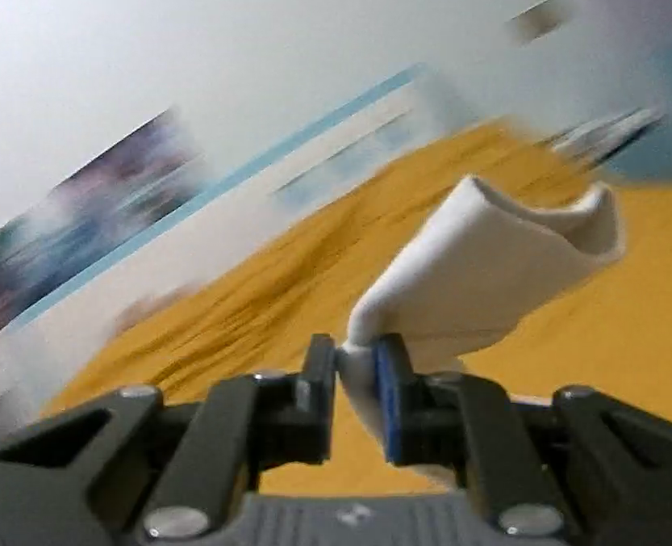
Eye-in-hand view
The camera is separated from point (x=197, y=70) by 1.85 metres.
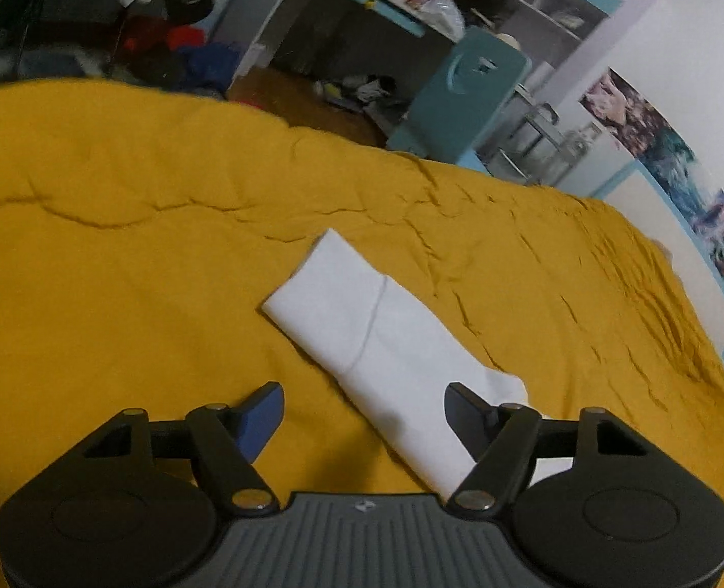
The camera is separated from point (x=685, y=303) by 1.18 metres.
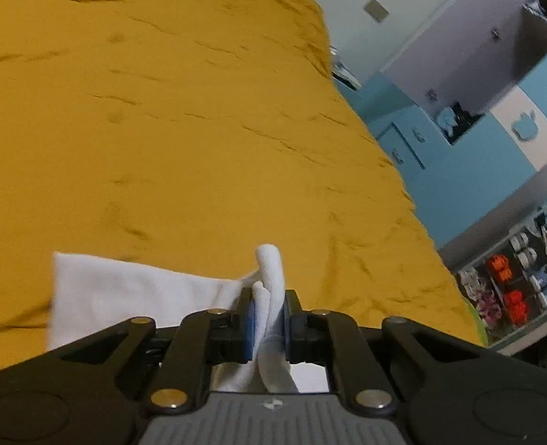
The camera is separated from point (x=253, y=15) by 1.13 metres.
